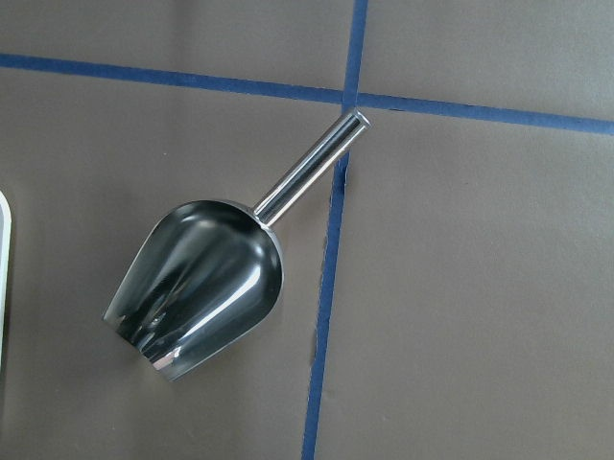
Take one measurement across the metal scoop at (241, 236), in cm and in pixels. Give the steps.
Physical span: about 23.4 cm
Endpoints: (137, 348), (359, 112)
Span in the image = sqrt((359 - 137)^2 + (348 - 112)^2) = 324 px
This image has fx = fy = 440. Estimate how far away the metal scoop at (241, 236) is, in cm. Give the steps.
Distance = focal length * physical span / span in the image = 440 * 23.4 / 324 = 31.8 cm
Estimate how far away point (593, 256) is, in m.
0.343
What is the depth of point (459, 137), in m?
0.336
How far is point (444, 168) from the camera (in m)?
0.338
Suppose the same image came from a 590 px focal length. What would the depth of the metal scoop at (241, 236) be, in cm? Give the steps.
Distance = focal length * physical span / span in the image = 590 * 23.4 / 324 = 42.6 cm
